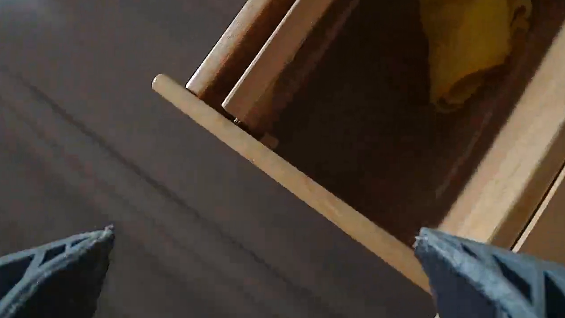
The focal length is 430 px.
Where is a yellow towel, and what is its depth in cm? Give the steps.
Pixel: (474, 9)
Edges: (421, 21), (531, 12)
Apparent size = sqrt((531 - 421)**2 + (21 - 12)**2) = 110 px
Real size ~ 9.9 cm
Depth = focal length * real size / apparent size = 430 * 9.9 / 110 = 38.7 cm
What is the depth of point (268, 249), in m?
1.070
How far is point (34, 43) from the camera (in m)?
1.182
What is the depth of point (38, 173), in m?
1.149
